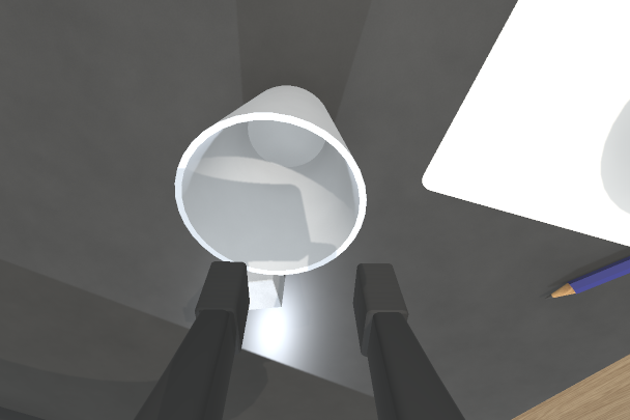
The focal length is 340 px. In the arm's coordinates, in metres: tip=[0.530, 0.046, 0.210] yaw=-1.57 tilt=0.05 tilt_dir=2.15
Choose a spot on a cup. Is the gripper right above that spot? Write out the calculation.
Cup: at (273, 186)
Where the gripper would land: (311, 120)
Offset right in the image ≈ -0.025 m
Offset up in the image ≈ -0.037 m
Image right, in the arm's axes = (cos(yaw), sin(yaw)) = (cos(-1.57), sin(-1.57)) = (0.001, -1.000)
Image up, in the arm's axes = (-sin(yaw), cos(yaw)) = (1.000, 0.001)
Move = offset right × image right + offset up × image up = -0.025 × (0.001, -1.000) + (-0.037) × (1.000, 0.001) = (-0.037, 0.025) m
Goal = tip + move = (0.530, 0.046) + (-0.037, 0.025) = (0.493, 0.071) m
Distance to move = √((-0.037)² + 0.025²) = 0.045 m
Lined up (within 0.02 m)? 0.045 ≥ 0.02, so no
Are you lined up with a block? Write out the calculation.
Block: at (265, 290)
Where the gripper would land: (311, 120)
Offset right in the image ≈ -0.034 m
Offset up in the image ≈ -0.132 m
Image right, in the arm's axes = (cos(yaw), sin(yaw)) = (cos(-1.57), sin(-1.57)) = (0.001, -1.000)
Image up, in the arm's axes = (-sin(yaw), cos(yaw)) = (1.000, 0.001)
Move = offset right × image right + offset up × image up = -0.034 × (0.001, -1.000) + (-0.132) × (1.000, 0.001) = (-0.132, 0.034) m
Goal = tip + move = (0.530, 0.046) + (-0.132, 0.034) = (0.398, 0.080) m
Distance to move = √((-0.132)² + 0.034²) = 0.136 m
Lined up (within 0.02 m)? 0.136 ≥ 0.02, so no
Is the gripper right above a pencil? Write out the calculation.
Pencil: at (594, 278)
Where the gripper would land: (311, 120)
Offset right in the image ≈ 0.231 m
Offset up in the image ≈ -0.127 m
Image right, in the arm's axes = (cos(yaw), sin(yaw)) = (cos(-1.57), sin(-1.57)) = (0.001, -1.000)
Image up, in the arm's axes = (-sin(yaw), cos(yaw)) = (1.000, 0.001)
Move = offset right × image right + offset up × image up = 0.231 × (0.001, -1.000) + (-0.127) × (1.000, 0.001) = (-0.127, -0.231) m
Goal = tip + move = (0.530, 0.046) + (-0.127, -0.231) = (0.403, -0.185) m
Distance to move = √((-0.127)² + (-0.231)²) = 0.264 m
Lined up (within 0.02 m)? 0.264 ≥ 0.02, so no
